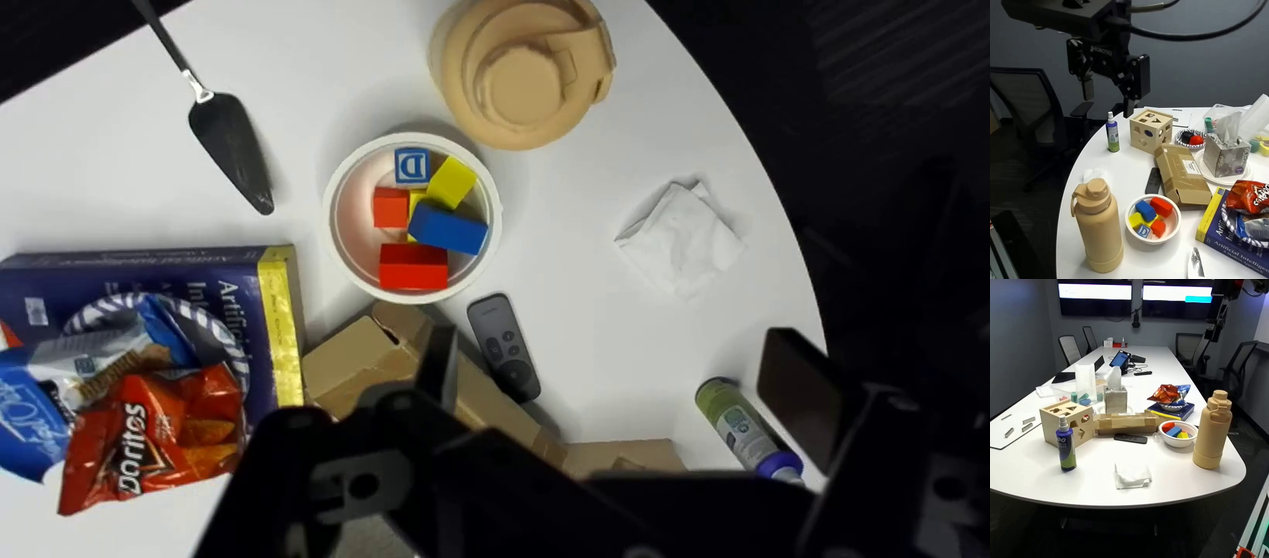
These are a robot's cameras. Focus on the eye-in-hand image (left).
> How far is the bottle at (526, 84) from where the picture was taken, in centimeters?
About 26.9cm.
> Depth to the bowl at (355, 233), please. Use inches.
About 20.5in.
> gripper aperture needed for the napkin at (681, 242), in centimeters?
About 11.0cm.
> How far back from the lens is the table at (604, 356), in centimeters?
About 65.8cm.
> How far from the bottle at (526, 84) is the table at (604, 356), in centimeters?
About 44.2cm.
